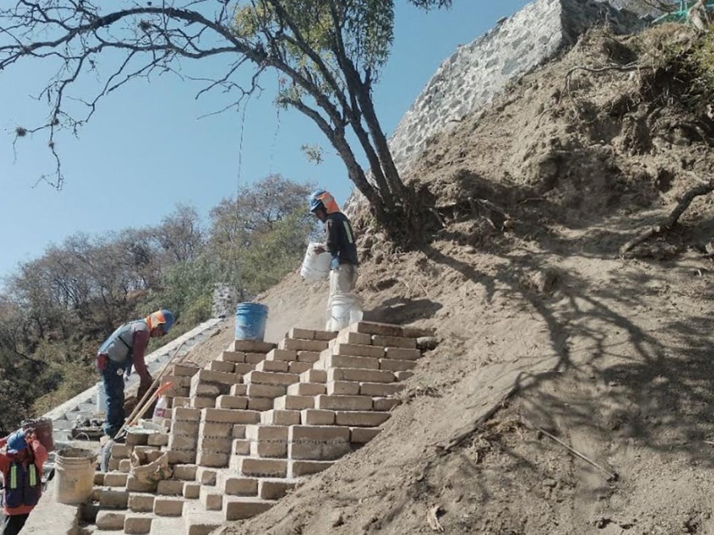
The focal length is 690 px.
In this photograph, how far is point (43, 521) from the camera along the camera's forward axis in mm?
5167

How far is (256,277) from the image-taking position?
1882 cm

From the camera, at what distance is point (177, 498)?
16.8 feet

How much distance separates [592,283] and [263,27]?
16.0 feet

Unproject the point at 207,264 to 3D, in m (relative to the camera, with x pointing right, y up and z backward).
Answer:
(-5.49, 0.12, -25.29)

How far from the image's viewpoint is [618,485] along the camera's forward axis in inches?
141

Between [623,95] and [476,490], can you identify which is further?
[623,95]

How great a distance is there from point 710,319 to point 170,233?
108 ft

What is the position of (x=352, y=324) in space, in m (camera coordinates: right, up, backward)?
(-0.04, -0.50, -6.00)

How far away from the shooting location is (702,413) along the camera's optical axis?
12.7 feet

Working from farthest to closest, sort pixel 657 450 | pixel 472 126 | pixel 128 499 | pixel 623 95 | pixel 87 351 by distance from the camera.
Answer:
1. pixel 87 351
2. pixel 472 126
3. pixel 623 95
4. pixel 128 499
5. pixel 657 450

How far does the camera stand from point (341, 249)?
7070mm

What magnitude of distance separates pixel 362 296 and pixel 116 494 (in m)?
3.44

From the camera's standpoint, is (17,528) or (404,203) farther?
(404,203)

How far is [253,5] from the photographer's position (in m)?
8.36

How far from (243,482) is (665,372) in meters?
2.80

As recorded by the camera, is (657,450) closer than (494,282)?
Yes

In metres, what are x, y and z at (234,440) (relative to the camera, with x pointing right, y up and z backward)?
(-0.94, -1.34, -5.29)

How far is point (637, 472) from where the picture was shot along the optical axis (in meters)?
3.61

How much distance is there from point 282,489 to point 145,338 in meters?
3.08

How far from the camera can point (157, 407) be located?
6.68 m

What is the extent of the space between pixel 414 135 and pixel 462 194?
182 inches

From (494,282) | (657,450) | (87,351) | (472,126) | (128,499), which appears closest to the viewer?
(657,450)
